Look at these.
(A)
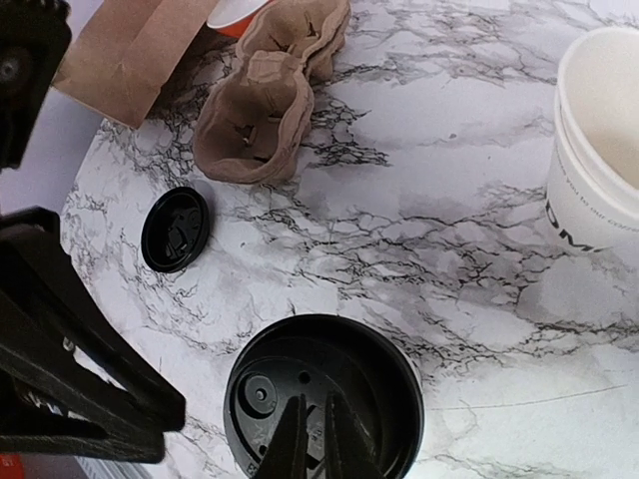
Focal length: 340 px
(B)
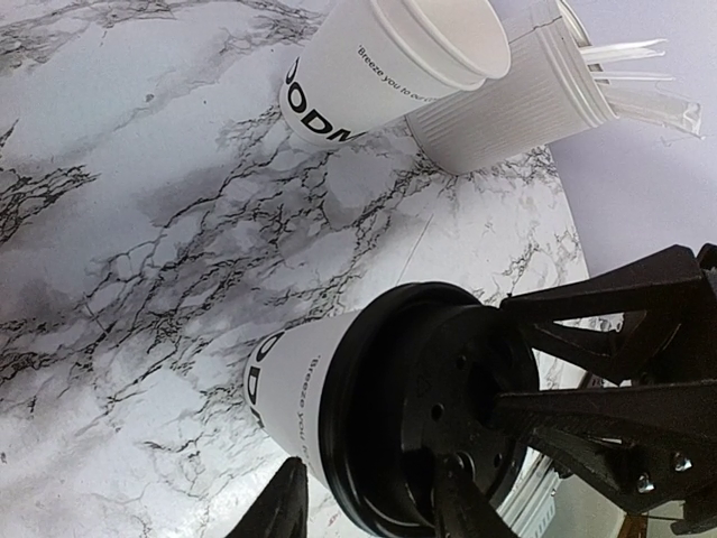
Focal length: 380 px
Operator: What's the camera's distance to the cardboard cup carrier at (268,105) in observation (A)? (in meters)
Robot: roughly 0.30 m
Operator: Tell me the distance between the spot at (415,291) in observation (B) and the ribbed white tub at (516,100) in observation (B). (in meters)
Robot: roughly 0.20 m
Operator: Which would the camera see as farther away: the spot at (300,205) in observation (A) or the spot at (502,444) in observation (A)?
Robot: the spot at (300,205) in observation (A)
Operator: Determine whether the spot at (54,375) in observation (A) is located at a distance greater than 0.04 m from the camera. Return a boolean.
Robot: true
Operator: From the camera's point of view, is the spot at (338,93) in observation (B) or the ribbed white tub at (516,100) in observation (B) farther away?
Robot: the ribbed white tub at (516,100) in observation (B)
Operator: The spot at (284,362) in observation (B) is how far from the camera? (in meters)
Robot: roughly 0.14 m
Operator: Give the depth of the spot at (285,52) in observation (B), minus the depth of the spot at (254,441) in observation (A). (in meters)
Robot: 0.12 m
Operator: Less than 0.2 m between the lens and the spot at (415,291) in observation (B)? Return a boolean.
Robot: true
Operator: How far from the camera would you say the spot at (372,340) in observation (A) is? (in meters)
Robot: roughly 0.12 m
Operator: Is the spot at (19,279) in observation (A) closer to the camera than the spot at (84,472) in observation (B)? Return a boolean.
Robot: true
